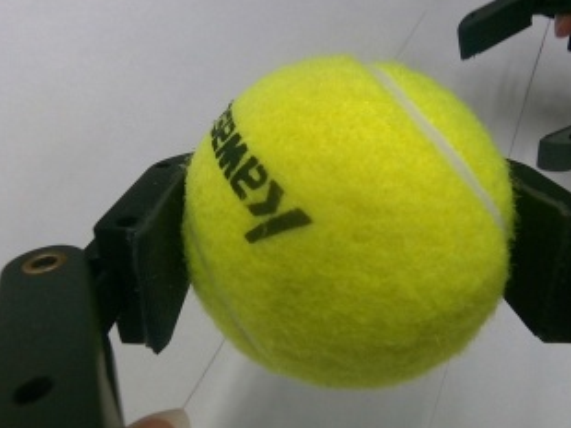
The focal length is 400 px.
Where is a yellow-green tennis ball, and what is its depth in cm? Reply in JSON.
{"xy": [349, 222], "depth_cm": 5.0}
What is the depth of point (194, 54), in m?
0.255
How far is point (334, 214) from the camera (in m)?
0.050
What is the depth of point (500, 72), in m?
0.295
